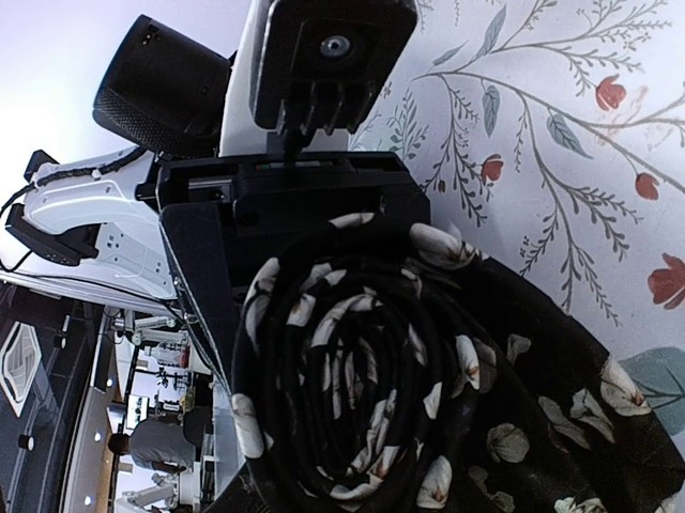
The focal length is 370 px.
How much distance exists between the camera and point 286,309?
7.4 cm

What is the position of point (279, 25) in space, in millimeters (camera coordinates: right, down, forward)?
(-15, -52, 71)

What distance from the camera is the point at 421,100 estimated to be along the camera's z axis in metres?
0.18

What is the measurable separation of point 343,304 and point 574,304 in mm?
63

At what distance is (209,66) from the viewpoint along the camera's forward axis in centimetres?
15.8

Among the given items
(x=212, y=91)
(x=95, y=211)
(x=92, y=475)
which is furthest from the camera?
(x=92, y=475)

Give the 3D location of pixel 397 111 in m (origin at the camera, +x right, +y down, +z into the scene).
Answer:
(0.032, -0.085, 0.205)

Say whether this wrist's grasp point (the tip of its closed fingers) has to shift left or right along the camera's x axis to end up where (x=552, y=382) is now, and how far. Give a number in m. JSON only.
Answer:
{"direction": "right", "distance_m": 0.047}

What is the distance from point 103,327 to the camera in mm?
963

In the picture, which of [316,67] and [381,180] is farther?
[381,180]

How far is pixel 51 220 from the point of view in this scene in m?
0.28

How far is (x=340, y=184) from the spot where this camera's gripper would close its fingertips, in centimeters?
8.3

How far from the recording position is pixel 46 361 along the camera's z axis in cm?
346.0

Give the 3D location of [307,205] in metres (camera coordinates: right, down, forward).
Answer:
(-0.013, -0.017, 0.124)

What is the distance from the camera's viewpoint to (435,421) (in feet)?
0.22

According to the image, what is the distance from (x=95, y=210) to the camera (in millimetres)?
267

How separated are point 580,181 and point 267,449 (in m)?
0.10

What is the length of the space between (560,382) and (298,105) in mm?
100

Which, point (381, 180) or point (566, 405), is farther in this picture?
point (381, 180)

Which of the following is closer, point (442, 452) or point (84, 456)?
point (442, 452)

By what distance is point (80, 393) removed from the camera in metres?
3.57

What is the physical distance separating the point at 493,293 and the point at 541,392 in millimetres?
28

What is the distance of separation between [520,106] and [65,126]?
2.704 ft

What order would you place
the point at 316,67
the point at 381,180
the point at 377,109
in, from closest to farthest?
1. the point at 316,67
2. the point at 381,180
3. the point at 377,109

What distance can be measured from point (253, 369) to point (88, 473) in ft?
16.02

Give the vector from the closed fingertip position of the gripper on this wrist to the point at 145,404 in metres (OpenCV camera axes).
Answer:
(-2.064, 1.505, 3.087)

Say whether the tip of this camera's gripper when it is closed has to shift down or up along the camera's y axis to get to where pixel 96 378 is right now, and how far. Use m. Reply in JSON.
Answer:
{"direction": "down", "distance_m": 0.337}
